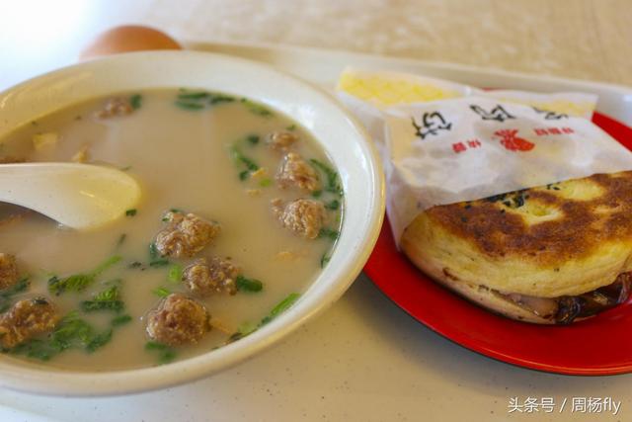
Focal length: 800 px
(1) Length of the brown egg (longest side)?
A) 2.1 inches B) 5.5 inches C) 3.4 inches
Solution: A)
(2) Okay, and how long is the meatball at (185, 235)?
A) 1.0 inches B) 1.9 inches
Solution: A)
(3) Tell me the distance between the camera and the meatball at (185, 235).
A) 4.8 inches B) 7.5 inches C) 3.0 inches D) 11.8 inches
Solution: D)
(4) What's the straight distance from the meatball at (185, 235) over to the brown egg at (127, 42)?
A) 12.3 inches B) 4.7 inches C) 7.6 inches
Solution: C)
